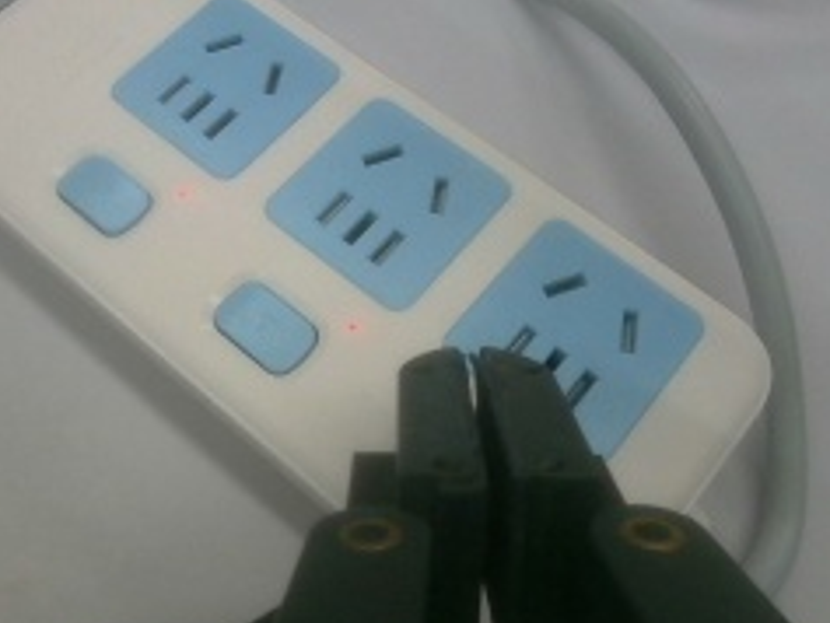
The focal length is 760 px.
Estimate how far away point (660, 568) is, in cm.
6.4
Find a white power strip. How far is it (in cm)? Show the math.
Position in the image: (295, 229)
Opposite edges: (224, 410), (433, 112)
Span in pixels = √((433 - 224)² + (410 - 112)²) = 364 px
Real span ≈ 6.9 cm
Distance = focal length · real span / span in pixels = 760 · 6.9 / 364 = 14.4 cm
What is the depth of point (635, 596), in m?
0.061
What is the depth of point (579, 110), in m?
0.182
